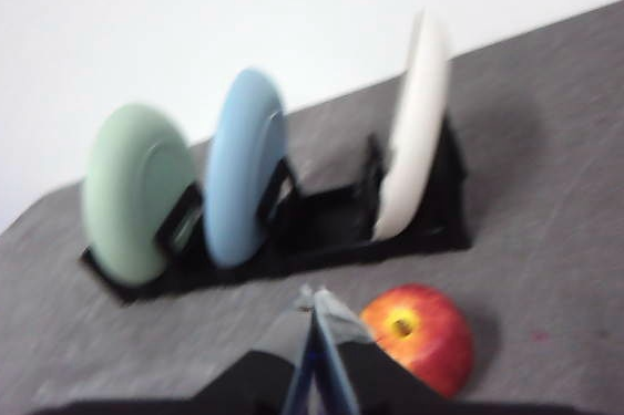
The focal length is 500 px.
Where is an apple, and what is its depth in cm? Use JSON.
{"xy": [422, 334], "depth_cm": 29.7}
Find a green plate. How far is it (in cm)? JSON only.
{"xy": [134, 193], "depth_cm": 47.1}
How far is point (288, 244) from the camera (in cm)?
51.6
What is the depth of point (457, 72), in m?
0.698
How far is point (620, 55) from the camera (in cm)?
55.7
